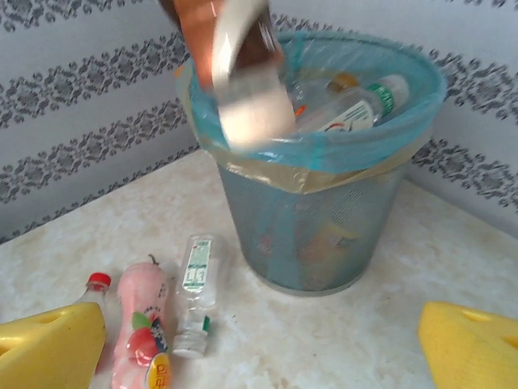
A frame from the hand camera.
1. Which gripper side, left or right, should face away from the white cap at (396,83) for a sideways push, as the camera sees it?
left
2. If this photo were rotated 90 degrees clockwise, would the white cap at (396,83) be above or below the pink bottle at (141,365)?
below
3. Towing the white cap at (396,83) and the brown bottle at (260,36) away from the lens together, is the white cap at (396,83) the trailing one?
no
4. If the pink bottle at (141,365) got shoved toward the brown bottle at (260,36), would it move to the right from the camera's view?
yes
